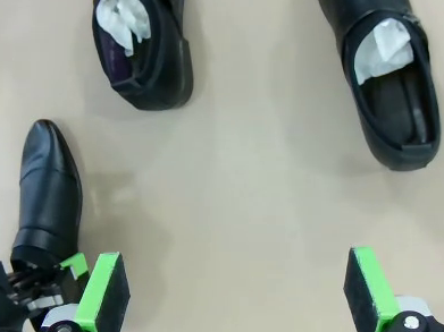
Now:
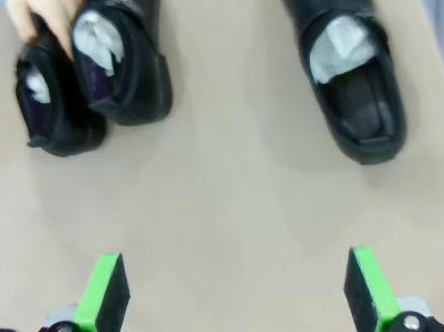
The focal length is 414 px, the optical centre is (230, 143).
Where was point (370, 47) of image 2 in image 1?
[411, 51]
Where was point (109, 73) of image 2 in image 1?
[129, 53]
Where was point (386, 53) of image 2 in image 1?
[427, 60]
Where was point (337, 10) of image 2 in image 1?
[385, 12]
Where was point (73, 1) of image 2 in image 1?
out of view
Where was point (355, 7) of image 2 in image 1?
[402, 9]
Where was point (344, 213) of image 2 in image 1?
[363, 218]
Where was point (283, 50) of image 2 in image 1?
[314, 46]
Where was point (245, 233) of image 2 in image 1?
[259, 232]
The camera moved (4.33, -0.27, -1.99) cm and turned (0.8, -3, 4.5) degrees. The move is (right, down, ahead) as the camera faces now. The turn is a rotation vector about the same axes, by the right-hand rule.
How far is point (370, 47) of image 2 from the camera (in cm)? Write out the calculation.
Same point in image 1: (411, 51)
Lens distortion: too large to triangulate
Depth: about 33.9 cm
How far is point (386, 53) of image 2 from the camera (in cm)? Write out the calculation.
Same point in image 1: (427, 60)
Lens distortion: too large to triangulate
Depth: about 32.6 cm
